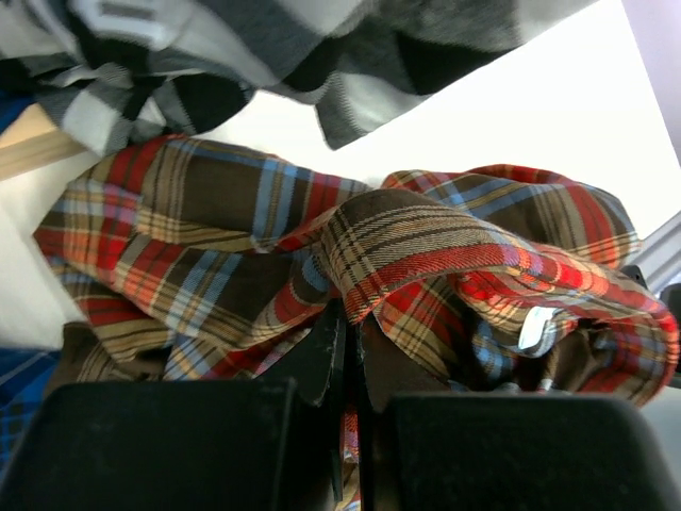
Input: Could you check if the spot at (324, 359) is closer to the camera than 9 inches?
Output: yes
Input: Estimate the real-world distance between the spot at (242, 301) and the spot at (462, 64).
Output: 7.2 inches
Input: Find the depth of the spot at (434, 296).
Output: 8.5 inches
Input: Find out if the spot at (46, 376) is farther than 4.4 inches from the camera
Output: yes
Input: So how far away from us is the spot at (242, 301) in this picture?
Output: 9.6 inches
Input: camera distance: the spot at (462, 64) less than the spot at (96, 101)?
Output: yes
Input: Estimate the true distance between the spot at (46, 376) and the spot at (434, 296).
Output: 9.8 inches
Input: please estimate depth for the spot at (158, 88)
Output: 9.6 inches
